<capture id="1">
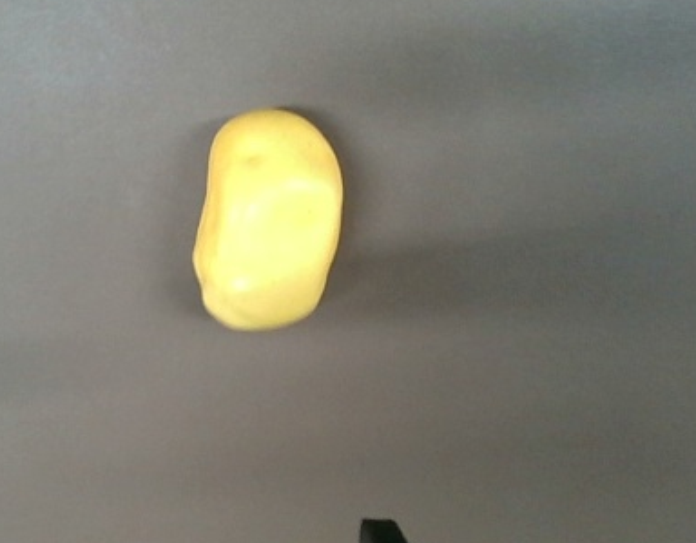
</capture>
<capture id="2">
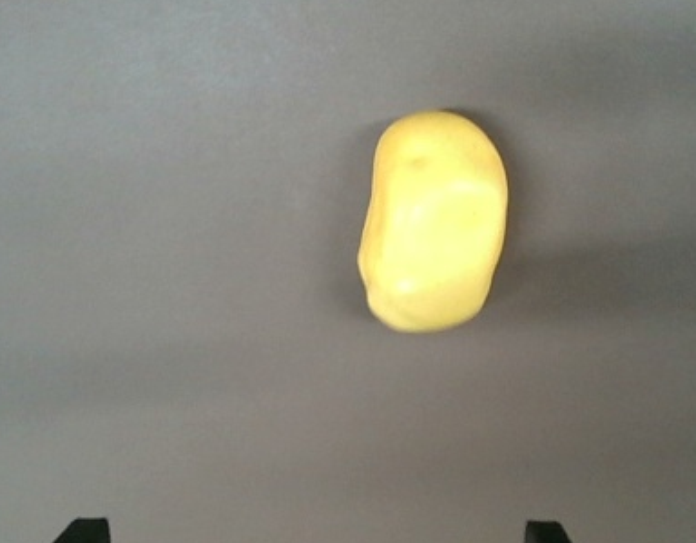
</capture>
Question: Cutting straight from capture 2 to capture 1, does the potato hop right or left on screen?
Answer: left

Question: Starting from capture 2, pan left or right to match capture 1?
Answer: right

